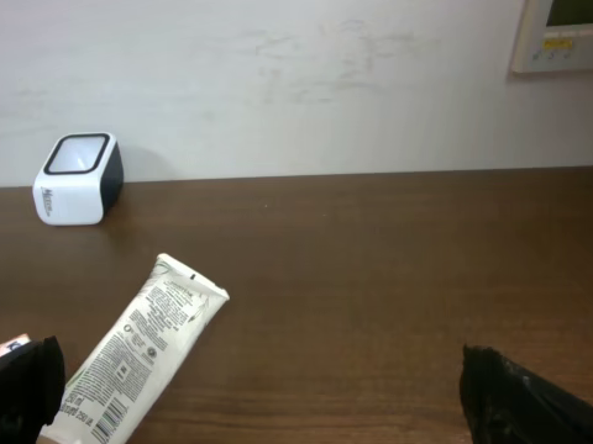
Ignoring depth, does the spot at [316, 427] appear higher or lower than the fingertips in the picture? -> Lower.
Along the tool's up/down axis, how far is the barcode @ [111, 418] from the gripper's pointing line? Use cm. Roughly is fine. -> 14 centimetres down.
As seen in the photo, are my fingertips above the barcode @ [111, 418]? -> Yes.
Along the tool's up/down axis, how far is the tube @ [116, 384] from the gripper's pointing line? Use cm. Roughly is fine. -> 13 centimetres down.
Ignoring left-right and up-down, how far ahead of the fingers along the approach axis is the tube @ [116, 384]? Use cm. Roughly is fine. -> 12 centimetres.
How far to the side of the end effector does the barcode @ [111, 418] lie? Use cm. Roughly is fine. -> 8 centimetres to the left.
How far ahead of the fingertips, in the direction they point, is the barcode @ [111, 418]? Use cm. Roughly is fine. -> 10 centimetres.
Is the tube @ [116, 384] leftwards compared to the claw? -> Yes.
